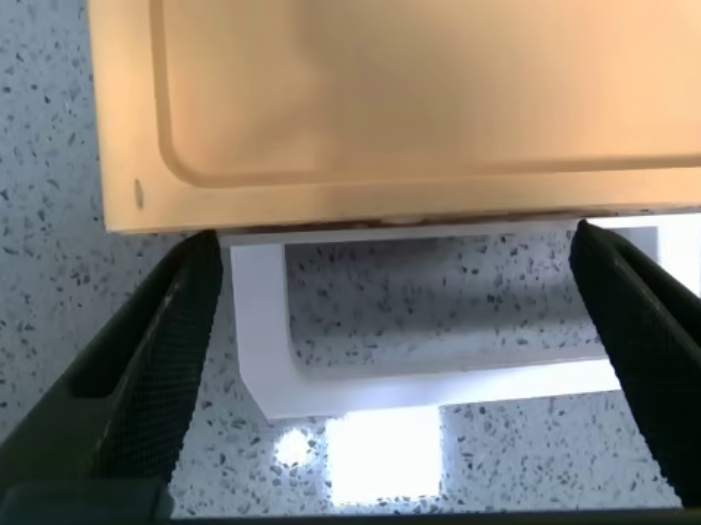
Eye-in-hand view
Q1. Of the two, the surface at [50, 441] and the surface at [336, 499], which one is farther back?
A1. surface at [336, 499]

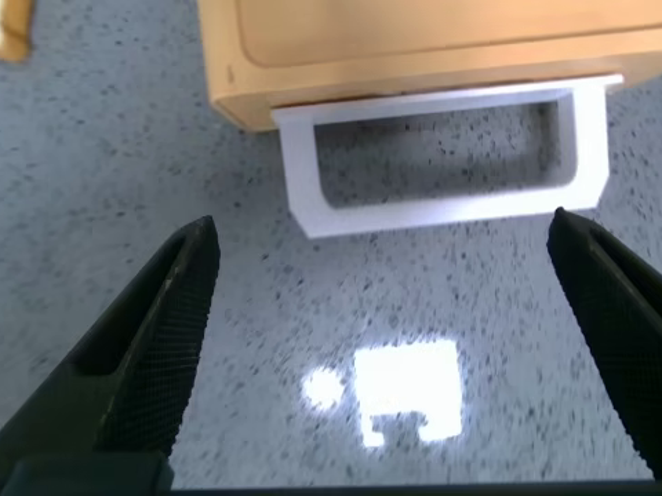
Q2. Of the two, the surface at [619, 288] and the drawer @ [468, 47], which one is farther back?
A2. drawer @ [468, 47]

